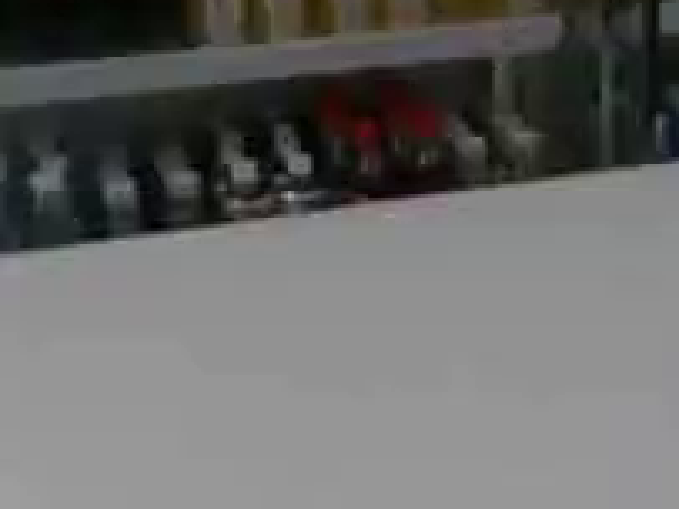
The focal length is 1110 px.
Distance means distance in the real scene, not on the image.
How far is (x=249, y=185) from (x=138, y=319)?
871mm

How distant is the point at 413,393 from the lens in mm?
401

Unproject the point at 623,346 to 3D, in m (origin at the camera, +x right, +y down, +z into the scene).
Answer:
(0.112, 0.036, 0.424)

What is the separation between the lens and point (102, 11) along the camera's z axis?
1269 millimetres

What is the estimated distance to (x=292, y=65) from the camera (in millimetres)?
1288

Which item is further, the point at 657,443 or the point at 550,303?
the point at 550,303

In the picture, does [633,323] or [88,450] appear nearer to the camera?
[88,450]

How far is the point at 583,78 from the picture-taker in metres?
1.319

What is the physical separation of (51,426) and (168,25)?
950 millimetres

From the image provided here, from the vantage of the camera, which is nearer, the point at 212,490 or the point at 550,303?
the point at 212,490

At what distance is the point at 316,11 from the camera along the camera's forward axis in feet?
4.309

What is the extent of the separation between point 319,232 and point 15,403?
7.30 inches

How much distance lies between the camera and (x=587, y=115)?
132.8 centimetres

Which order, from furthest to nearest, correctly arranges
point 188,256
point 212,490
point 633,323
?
point 188,256 > point 633,323 > point 212,490

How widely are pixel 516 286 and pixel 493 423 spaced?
113 mm

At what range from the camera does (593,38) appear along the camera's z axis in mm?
1290

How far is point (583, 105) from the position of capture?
1.332 m

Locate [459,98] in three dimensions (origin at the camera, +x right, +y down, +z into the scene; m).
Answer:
(0.171, -0.215, 1.552)

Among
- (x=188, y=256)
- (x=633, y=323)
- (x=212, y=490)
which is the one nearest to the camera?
(x=212, y=490)

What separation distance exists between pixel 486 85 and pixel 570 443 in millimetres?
1234

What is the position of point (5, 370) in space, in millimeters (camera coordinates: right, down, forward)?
(-129, 46, 444)

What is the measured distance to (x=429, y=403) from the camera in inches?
15.55

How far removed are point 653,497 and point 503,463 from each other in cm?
5.0
